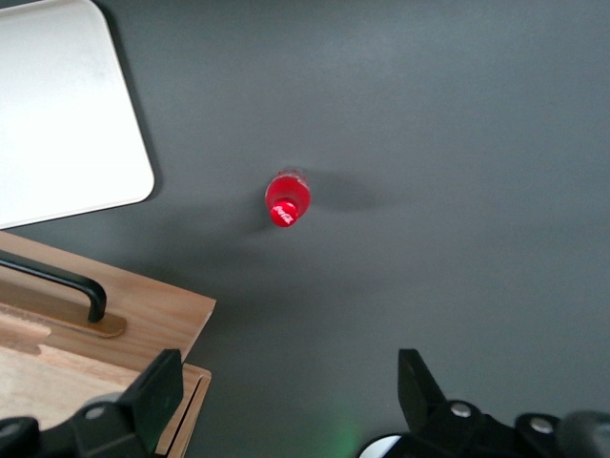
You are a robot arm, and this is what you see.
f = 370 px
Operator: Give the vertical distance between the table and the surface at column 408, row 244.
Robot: 0.000 m
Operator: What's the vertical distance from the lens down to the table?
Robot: 0.531 m
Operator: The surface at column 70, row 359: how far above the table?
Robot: 0.309 m
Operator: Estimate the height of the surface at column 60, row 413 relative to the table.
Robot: 0.272 m
